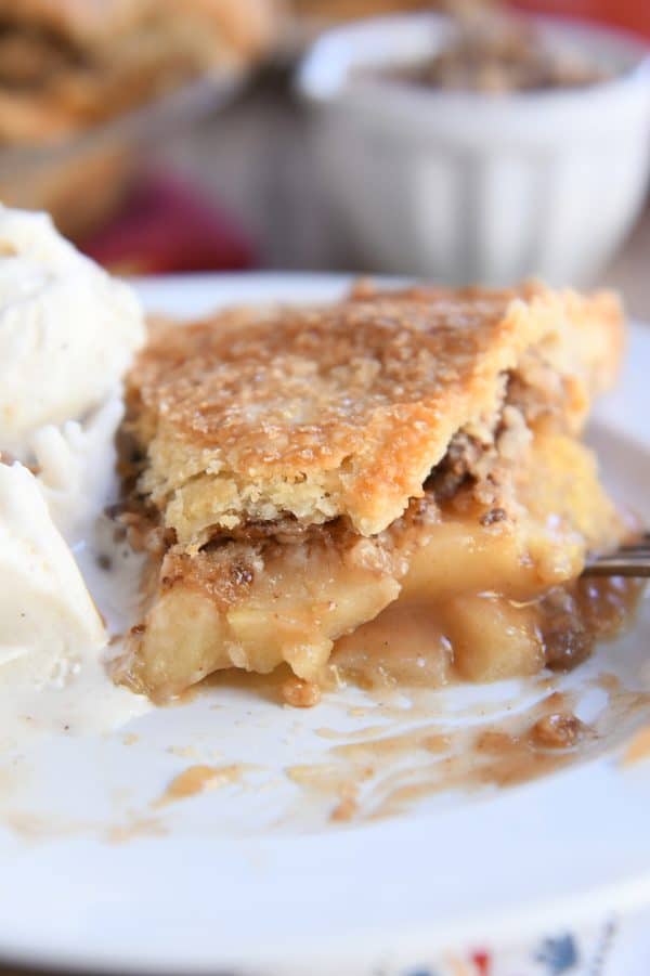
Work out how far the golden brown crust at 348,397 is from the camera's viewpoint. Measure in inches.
about 14.5 inches
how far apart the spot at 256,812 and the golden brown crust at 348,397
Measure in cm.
about 9.3 centimeters
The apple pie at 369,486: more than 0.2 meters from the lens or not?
yes
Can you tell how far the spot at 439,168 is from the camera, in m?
about 0.545 meters
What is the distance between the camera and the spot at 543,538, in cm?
about 36.4 centimeters
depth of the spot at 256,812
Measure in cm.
about 31.8 centimeters
